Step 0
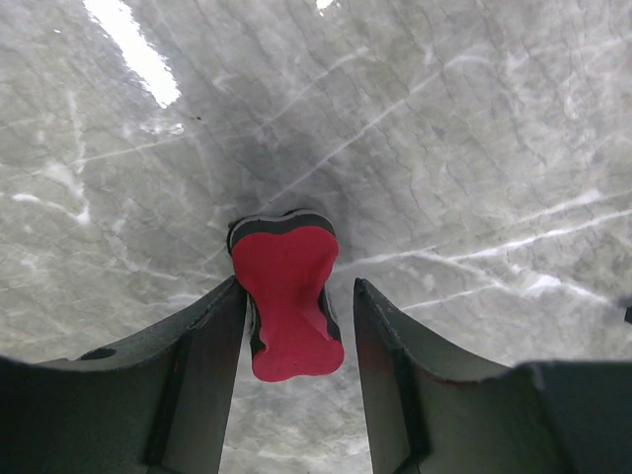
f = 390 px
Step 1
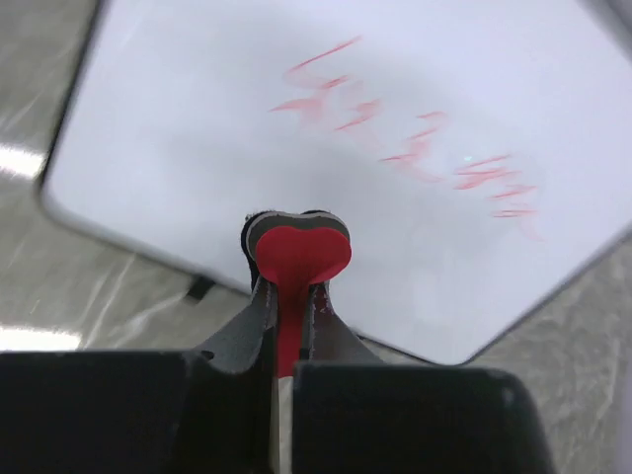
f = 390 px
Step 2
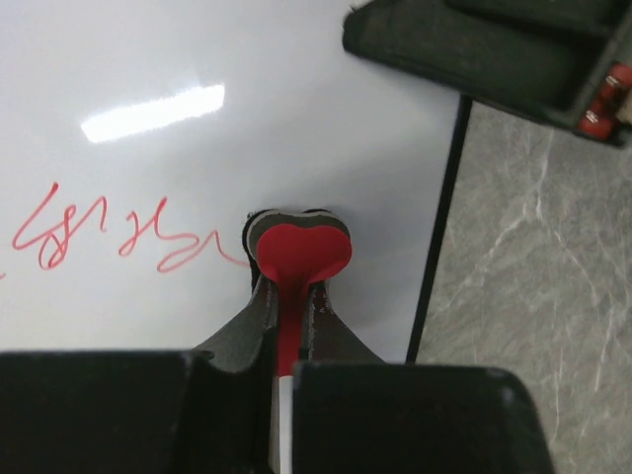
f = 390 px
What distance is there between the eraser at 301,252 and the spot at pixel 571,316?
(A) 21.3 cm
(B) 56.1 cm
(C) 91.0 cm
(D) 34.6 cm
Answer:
(D) 34.6 cm
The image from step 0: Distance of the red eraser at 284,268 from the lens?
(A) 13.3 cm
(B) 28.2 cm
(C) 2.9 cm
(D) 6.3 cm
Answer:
(A) 13.3 cm
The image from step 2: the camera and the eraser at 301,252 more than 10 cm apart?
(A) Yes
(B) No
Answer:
(A) Yes
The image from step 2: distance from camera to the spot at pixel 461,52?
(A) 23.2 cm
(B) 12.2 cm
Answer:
(B) 12.2 cm
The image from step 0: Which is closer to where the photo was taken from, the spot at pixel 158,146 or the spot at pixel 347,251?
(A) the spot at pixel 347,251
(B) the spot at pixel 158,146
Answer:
(B) the spot at pixel 158,146
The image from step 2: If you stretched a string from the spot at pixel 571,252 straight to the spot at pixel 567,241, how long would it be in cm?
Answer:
1.1 cm
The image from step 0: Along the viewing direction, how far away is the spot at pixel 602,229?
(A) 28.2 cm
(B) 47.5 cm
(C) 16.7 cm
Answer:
(C) 16.7 cm
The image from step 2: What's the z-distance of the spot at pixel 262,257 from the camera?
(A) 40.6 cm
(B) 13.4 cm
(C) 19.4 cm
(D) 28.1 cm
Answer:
(B) 13.4 cm
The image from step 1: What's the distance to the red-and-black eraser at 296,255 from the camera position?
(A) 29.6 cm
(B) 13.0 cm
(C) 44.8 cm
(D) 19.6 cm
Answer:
(B) 13.0 cm
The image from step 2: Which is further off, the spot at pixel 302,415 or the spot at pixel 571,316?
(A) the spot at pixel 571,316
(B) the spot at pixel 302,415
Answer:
(A) the spot at pixel 571,316
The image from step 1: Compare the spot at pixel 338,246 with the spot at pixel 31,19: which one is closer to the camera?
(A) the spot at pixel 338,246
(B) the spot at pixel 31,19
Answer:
(A) the spot at pixel 338,246
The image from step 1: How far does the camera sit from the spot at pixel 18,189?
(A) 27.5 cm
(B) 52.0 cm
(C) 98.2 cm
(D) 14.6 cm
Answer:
(A) 27.5 cm
